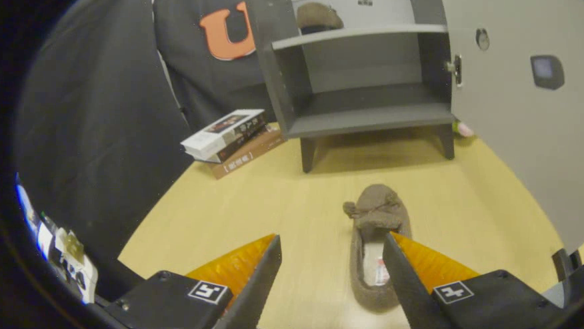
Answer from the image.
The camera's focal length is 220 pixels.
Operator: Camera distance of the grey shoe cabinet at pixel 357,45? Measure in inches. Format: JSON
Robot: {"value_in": 20.6}
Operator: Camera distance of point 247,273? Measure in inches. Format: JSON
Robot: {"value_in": 3.9}
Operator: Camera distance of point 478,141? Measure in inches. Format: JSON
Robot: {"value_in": 16.3}
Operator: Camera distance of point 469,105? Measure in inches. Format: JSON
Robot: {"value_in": 10.0}
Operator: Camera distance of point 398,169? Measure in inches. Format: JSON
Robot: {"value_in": 17.0}
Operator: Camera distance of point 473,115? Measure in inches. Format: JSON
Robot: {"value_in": 9.7}
